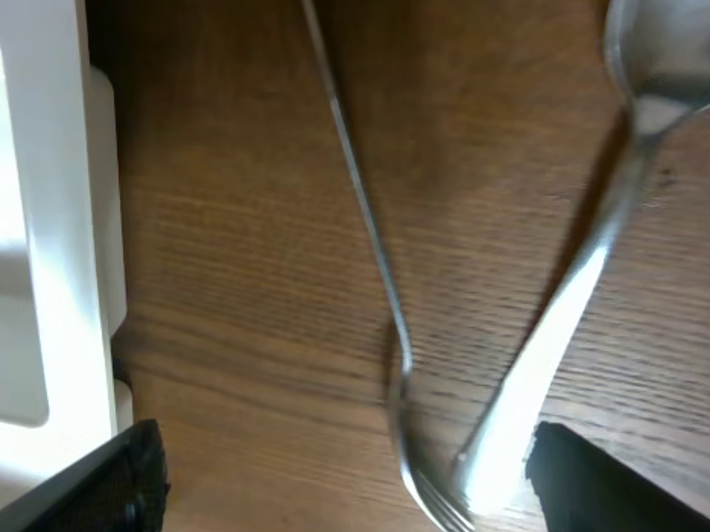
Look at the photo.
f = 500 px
1. Which way is the spoon at 697,46, left or right of the gripper jaws?
right
2. What is the remaining forward travel for the fingers to reach the spoon at 697,46, in millimetres?
about 55 mm
